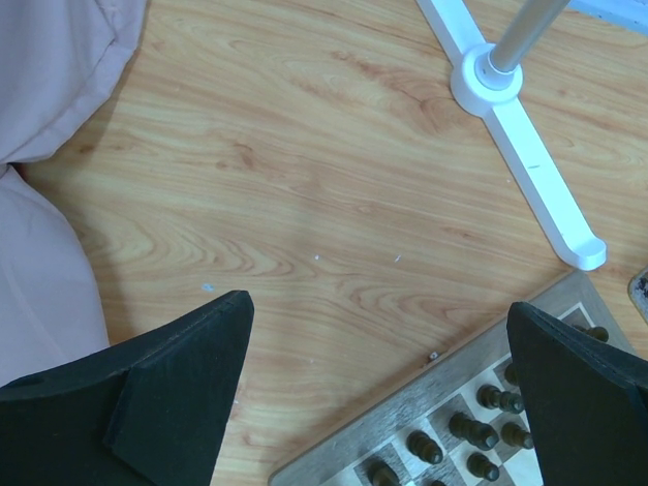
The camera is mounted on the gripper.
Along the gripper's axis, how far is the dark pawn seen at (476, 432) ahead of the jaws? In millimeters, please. 12 millimeters
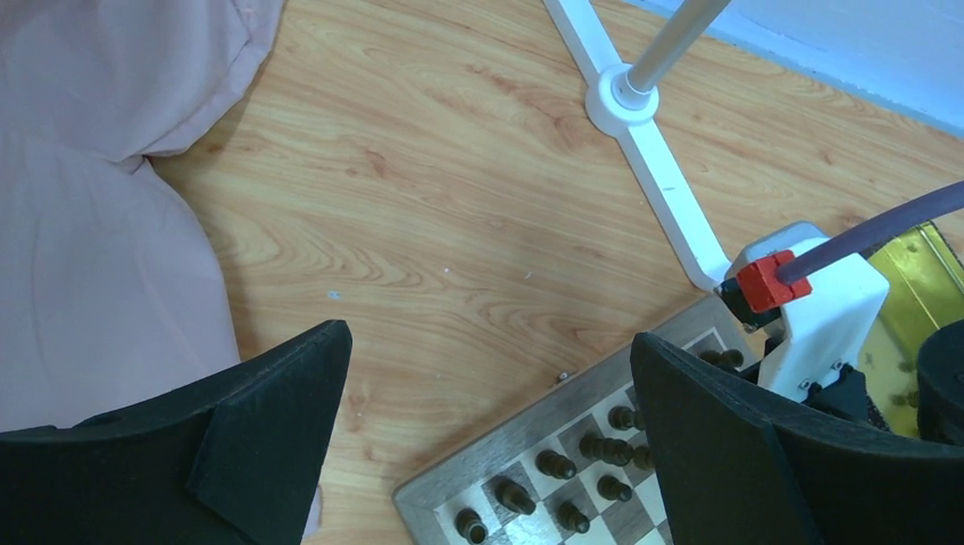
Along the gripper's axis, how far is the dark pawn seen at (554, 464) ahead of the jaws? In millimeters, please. 26 millimeters
